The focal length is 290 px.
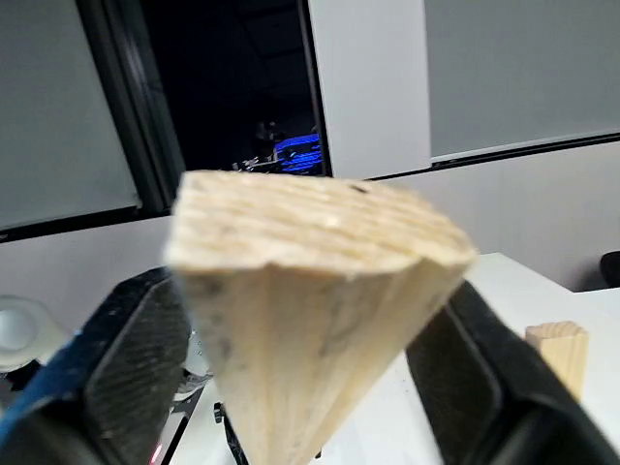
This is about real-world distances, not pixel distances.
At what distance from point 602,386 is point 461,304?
54.6cm

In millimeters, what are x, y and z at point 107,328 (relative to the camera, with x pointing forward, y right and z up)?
(62, -41, -17)

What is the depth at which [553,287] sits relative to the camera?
66.0cm

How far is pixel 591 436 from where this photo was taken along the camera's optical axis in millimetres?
43

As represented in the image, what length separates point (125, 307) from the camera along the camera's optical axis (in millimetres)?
66

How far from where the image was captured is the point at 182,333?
83 millimetres

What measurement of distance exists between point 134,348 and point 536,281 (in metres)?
0.861

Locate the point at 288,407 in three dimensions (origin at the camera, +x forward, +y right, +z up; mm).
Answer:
(75, -4, -40)

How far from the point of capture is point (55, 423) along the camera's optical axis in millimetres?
51

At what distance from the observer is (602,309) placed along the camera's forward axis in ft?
1.828

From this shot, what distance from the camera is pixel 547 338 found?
0.209 metres

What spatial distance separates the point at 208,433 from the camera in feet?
1.470

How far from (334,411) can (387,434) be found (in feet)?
1.249

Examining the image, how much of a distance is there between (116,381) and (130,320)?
12 mm

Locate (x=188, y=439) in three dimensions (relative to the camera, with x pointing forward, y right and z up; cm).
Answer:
(44.5, -17.4, -28.7)

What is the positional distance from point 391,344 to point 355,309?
0.067ft

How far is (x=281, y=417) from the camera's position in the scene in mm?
78

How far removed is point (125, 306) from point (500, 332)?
8.0 centimetres
